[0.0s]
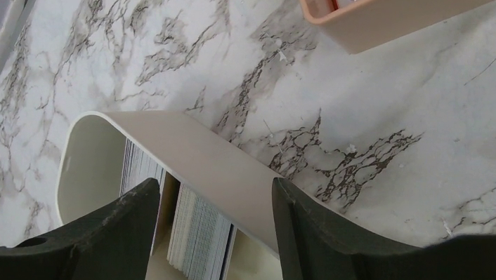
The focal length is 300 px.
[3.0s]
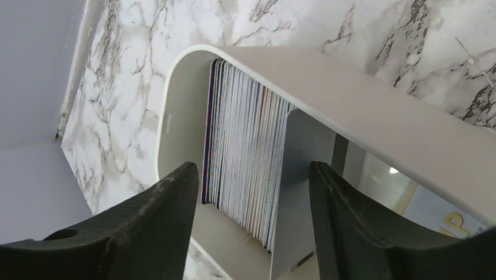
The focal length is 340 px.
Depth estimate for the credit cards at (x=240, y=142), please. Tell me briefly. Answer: Depth: 6.4 inches.
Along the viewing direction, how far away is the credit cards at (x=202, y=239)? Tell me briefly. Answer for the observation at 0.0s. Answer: Close to 7.6 inches.
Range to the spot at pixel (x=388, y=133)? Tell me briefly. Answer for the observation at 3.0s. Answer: It's roughly 4.3 inches from the lens.
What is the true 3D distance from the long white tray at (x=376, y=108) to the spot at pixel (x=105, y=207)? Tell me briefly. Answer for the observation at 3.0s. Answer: Best guess: 16.7 inches.
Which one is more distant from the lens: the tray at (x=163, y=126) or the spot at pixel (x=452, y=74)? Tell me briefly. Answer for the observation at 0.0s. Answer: The tray at (x=163, y=126) is further.
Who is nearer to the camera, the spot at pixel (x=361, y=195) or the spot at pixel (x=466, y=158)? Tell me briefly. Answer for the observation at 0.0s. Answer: The closer one is the spot at pixel (x=466, y=158).
